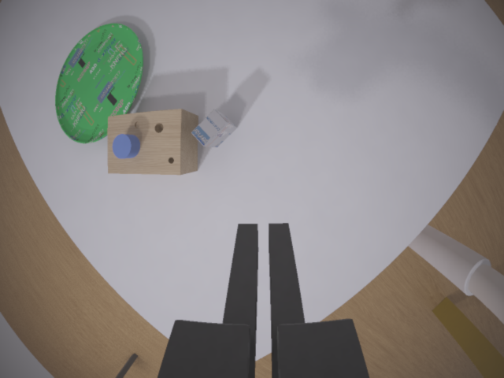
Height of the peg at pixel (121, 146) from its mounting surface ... 0.9 inches
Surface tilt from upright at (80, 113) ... 90 deg
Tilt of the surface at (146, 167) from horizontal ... 0 deg
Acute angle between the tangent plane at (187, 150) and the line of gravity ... 0 deg
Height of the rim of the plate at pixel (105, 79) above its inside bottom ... 0.6 inches
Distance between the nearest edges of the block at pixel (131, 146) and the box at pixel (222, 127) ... 0.6 inches
